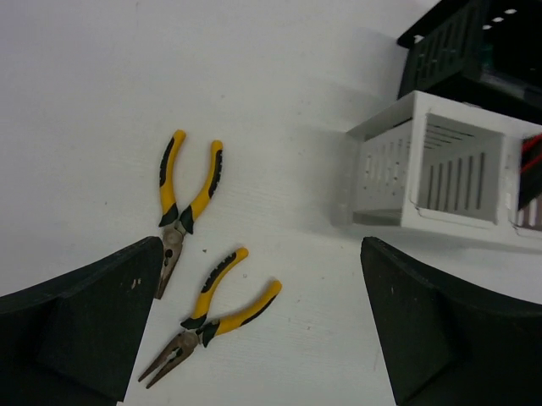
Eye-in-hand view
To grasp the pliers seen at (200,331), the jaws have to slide left.
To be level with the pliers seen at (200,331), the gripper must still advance twenty-eight millimetres.
